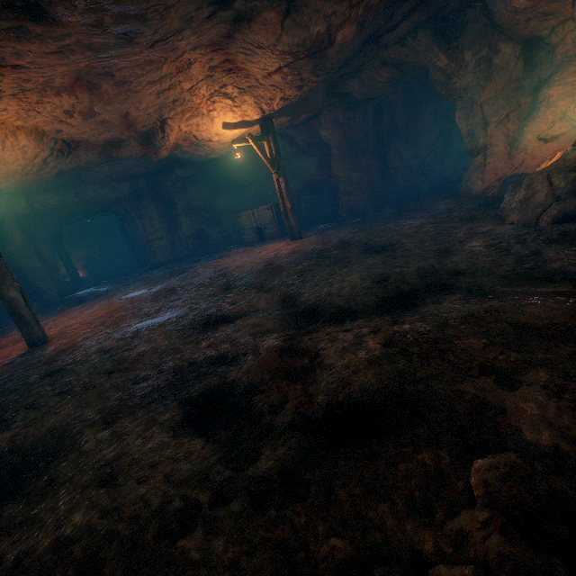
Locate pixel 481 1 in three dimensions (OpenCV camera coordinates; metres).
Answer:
(4.97, -7.38, 7.42)

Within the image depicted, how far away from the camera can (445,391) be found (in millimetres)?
1745

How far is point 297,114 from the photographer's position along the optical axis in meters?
11.7

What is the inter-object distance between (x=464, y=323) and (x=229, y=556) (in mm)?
2236

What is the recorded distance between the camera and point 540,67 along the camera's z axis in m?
7.72

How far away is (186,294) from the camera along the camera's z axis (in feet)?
23.6

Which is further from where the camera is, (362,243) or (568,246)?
(362,243)

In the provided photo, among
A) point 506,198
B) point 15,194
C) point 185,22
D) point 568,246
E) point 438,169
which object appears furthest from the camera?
point 438,169

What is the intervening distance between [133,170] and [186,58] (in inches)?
367

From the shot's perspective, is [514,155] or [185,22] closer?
[185,22]

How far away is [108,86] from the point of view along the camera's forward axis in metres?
7.22

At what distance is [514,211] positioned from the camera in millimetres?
5625

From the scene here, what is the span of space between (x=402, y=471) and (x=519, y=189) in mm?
6727

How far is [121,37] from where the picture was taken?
4.99 metres

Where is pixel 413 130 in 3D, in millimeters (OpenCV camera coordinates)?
(6689, -8367, 15344)

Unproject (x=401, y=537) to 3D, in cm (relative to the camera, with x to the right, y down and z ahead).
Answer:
(44, 96, 111)

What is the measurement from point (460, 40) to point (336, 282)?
8.57m

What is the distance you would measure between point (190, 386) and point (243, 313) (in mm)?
2007

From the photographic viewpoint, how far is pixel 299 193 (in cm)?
1739

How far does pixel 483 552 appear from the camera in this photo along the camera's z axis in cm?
91

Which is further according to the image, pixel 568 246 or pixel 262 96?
pixel 262 96

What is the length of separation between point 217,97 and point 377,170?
28.6ft

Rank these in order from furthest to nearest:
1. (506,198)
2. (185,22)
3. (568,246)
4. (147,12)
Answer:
(506,198)
(185,22)
(147,12)
(568,246)
